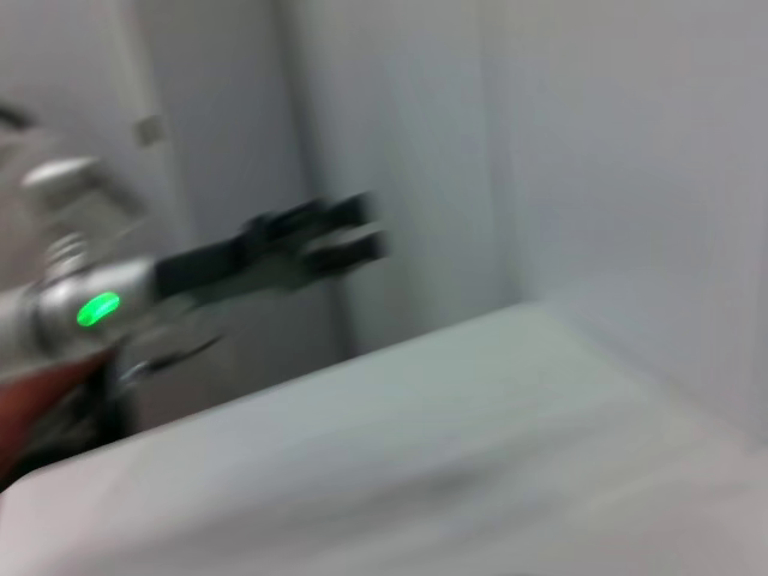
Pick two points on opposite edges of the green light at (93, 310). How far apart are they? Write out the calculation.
Actual size: about 3.4 cm
Edges: (77, 322), (118, 295)
Size in pixels = sqrt((118 - 77)^2 + (322 - 295)^2) = 49 px
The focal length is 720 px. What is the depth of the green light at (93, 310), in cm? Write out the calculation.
Depth = focal length * actual size / size in pixels = 720 * 3.4 / 49 = 50.0 cm
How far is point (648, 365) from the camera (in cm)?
67.0
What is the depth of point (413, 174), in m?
1.091
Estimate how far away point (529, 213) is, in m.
0.804
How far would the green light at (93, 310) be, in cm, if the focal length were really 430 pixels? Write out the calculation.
Depth = focal length * actual size / size in pixels = 430 * 3.4 / 49 = 29.8 cm
